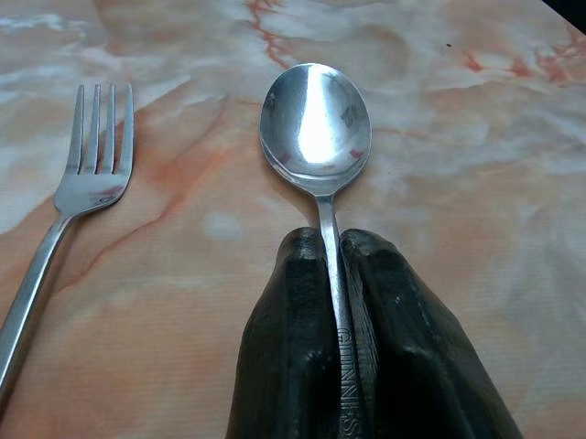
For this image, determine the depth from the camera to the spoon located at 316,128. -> roughly 13.8cm
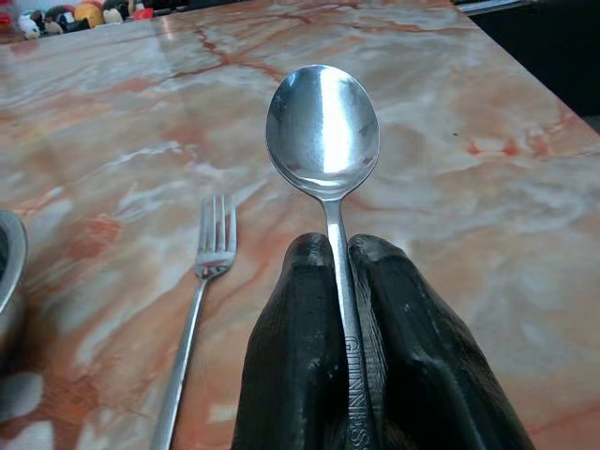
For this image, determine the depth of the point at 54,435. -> roughly 15.1cm
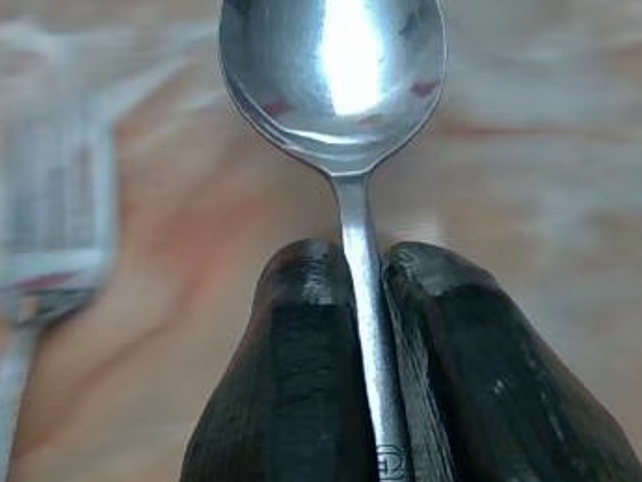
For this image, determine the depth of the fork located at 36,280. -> roughly 14.6cm
